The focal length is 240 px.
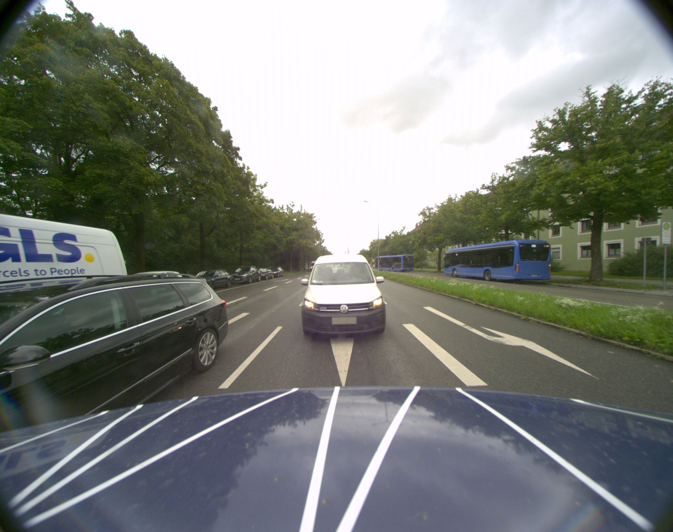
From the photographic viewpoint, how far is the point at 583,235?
1071 inches

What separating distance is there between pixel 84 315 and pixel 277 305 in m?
7.75

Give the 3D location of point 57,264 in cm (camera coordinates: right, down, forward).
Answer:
(-551, -9, 465)

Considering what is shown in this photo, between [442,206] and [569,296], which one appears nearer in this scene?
[569,296]

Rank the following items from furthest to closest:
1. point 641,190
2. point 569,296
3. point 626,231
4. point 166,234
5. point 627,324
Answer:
point 166,234, point 626,231, point 641,190, point 569,296, point 627,324

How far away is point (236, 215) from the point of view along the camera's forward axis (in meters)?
21.3

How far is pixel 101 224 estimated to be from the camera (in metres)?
20.5

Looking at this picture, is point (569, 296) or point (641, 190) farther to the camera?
point (641, 190)

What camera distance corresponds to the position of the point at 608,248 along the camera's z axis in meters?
24.8

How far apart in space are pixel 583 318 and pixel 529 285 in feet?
50.3

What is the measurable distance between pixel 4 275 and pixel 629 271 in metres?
32.1

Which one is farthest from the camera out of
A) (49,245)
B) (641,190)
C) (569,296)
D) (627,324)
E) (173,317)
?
(641,190)

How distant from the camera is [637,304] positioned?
9090 mm

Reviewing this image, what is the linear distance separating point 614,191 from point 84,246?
22565mm

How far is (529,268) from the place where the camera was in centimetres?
1693

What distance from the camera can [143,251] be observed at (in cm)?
1375

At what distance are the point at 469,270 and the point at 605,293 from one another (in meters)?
10.9

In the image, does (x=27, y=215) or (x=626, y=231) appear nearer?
(x=27, y=215)

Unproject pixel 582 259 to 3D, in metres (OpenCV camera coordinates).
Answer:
(28.26, -1.10, 27.26)

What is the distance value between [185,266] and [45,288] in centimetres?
2468

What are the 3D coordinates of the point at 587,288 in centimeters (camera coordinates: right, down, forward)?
(1561, 124, 1479)

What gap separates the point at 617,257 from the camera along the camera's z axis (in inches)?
814

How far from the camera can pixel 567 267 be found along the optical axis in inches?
1142
